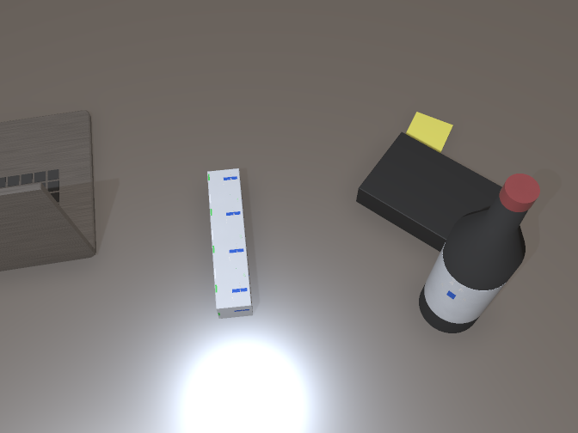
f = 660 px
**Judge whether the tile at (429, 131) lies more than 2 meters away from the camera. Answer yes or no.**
No.

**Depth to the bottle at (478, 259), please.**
About 0.664 meters.

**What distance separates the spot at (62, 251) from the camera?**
About 0.846 meters.

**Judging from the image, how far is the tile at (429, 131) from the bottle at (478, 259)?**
About 0.350 meters.

